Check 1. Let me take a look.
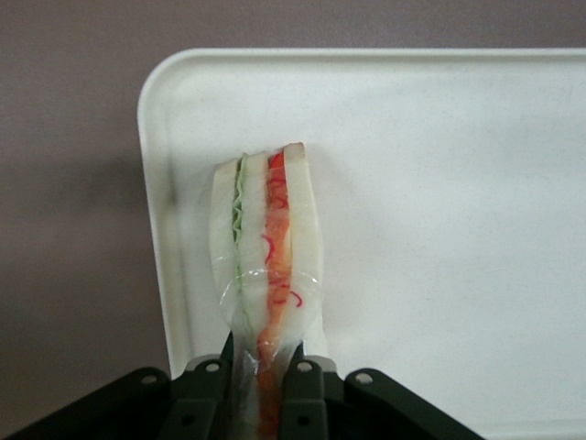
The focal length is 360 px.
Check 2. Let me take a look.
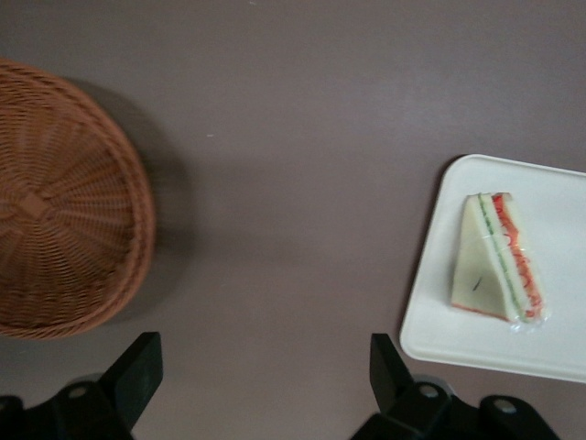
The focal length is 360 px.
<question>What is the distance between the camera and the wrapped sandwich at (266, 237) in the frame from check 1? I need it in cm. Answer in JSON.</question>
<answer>{"result_cm": 14.7}</answer>
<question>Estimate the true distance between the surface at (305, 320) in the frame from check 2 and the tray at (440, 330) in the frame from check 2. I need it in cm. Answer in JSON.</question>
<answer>{"result_cm": 17.2}</answer>
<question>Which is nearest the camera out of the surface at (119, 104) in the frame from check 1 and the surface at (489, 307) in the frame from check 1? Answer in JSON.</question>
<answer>{"result": "surface at (119, 104) in the frame from check 1"}</answer>
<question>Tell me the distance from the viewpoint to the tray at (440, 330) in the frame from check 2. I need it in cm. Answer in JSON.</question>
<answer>{"result_cm": 45.3}</answer>
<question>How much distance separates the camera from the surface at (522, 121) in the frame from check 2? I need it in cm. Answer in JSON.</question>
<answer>{"result_cm": 39.0}</answer>
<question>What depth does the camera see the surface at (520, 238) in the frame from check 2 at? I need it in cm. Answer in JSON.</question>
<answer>{"result_cm": 40.5}</answer>
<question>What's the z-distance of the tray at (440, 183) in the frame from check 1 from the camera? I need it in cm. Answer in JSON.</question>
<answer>{"result_cm": 20.6}</answer>
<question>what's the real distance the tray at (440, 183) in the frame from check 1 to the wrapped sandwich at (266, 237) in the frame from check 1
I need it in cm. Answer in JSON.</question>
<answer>{"result_cm": 11.6}</answer>
